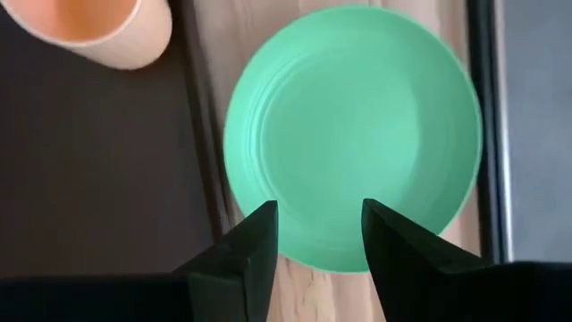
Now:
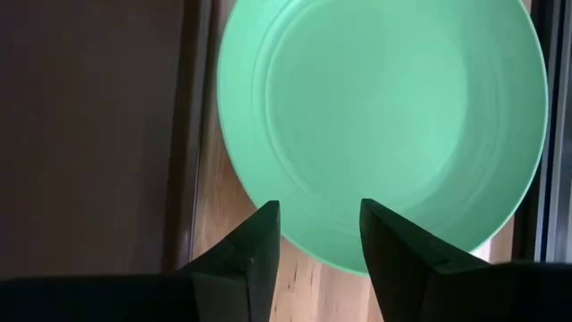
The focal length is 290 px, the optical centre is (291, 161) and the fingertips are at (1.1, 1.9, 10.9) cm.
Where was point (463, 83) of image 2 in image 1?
[416, 114]
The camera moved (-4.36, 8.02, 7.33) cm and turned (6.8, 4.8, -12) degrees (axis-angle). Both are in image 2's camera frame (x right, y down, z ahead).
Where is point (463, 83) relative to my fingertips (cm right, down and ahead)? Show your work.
Same point in image 1: (416, 114)
Lens distortion: small
Corrected for the turn = (416, 114) rotated by (-6.8, -4.8, 12) degrees = (391, 173)
Parallax in y = 173 − 83 = 90 px
Pixels from centre = 173 − 161 = 12 px
Depth = (focal length × move down − pixels from centre × move ahead) / parallax = (290 × 8.02 − 12 × 7.33) / 90 = (2325.8 − 87.96) / 90 = 2237.84 / 90 = 24.9 cm
Right of the camera ≈ 15.0 cm
Down from the camera ≈ -6.8 cm
Offset = (right, down, depth) − fingertips = (15.0, -6.8, 24.9) − (1.1, 1.9, 10.9) = (13.9, -8.7, 14.0) cm
Would closing now pinch that exact spot? no
